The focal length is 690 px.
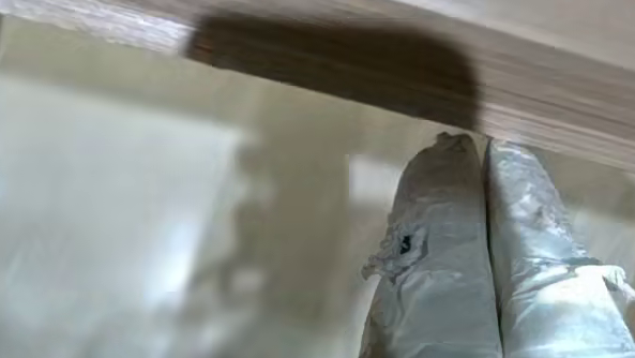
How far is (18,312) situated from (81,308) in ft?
0.15

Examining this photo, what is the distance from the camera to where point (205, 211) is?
0.57 metres

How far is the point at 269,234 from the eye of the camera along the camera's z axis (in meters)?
0.58

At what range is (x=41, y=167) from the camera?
55.8 cm

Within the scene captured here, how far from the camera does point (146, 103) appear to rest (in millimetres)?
557

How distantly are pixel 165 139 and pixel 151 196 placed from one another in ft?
0.15

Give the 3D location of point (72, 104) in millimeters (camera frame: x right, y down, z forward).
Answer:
(-181, -55, 554)

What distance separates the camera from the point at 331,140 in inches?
22.51

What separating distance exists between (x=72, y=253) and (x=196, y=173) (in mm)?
113

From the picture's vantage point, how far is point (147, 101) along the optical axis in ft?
1.82

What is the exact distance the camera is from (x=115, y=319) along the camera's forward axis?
0.58 m

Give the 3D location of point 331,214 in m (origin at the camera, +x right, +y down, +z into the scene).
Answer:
(0.013, 0.030, 0.579)

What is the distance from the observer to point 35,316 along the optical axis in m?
0.57

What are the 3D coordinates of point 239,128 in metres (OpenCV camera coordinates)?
(-0.059, -0.040, 0.564)

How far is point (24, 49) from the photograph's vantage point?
1.792 ft

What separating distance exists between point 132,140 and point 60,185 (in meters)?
0.06

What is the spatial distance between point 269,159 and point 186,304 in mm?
136
